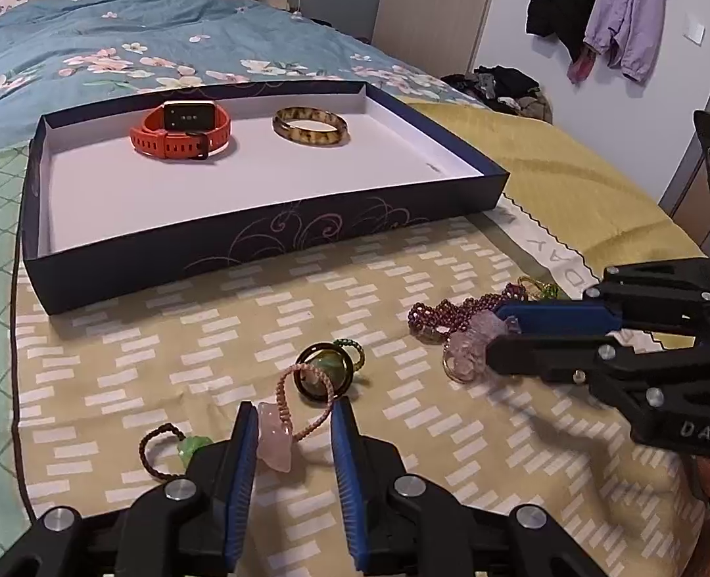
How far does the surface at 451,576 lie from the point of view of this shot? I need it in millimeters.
55
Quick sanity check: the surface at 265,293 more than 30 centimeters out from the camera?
no
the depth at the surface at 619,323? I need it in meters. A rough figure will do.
0.15
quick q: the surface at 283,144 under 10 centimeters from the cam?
no
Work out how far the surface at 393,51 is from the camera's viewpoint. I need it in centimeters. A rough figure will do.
229
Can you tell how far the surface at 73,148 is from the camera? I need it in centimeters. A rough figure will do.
24
